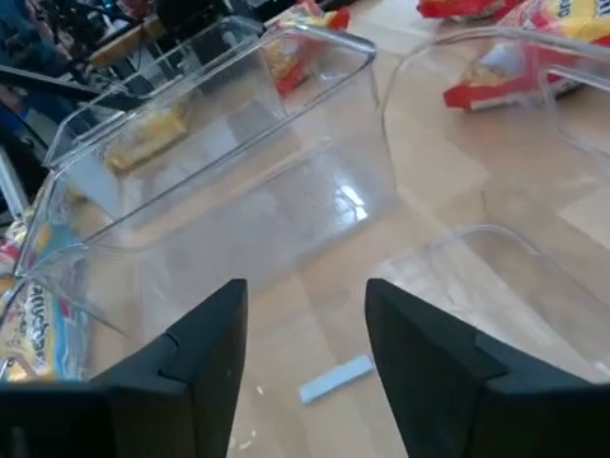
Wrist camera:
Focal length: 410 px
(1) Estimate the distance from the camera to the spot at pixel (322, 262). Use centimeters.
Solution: about 27.4 centimeters
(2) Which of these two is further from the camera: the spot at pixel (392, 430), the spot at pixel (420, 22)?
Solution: the spot at pixel (420, 22)
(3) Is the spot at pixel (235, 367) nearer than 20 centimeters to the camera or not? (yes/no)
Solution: yes
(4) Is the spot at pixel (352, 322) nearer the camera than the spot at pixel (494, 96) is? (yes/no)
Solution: yes
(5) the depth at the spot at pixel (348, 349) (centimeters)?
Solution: about 22.1 centimeters
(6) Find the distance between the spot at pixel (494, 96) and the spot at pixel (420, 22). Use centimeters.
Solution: about 22.9 centimeters
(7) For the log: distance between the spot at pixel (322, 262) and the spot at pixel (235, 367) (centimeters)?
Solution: about 19.2 centimeters
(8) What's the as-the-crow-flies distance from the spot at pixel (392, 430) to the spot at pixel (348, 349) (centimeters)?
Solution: about 4.7 centimeters
